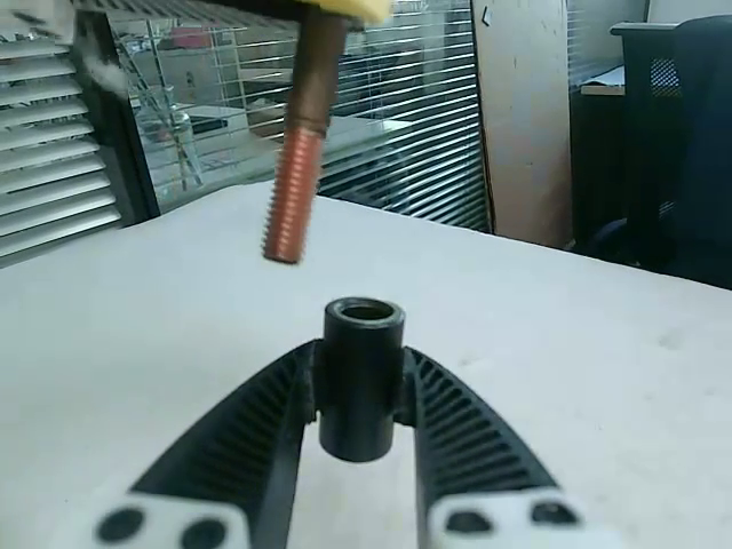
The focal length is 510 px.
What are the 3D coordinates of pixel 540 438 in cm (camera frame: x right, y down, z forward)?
(9.3, 9.4, 29.6)

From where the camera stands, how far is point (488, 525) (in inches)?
2.92

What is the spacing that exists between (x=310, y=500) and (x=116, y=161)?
24.26 inches

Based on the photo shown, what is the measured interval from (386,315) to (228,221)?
1.871ft

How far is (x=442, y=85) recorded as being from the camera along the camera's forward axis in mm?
1301

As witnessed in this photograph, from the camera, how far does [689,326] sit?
1.259 ft

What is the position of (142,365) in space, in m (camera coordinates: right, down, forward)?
(-0.174, 0.067, 0.385)

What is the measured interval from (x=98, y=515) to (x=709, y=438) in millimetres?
313

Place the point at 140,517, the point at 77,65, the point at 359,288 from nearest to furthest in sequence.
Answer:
the point at 140,517, the point at 359,288, the point at 77,65

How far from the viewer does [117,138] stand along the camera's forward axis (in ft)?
2.330

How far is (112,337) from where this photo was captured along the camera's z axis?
42.3cm

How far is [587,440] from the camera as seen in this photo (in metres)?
0.291

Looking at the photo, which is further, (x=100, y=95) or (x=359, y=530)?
(x=100, y=95)

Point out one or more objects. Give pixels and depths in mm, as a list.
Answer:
- black sleeve (363, 344): 121 mm

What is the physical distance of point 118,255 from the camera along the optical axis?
58.5cm

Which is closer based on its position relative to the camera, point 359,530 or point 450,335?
point 359,530

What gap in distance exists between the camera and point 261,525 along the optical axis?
0.078 meters

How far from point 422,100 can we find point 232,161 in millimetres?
561
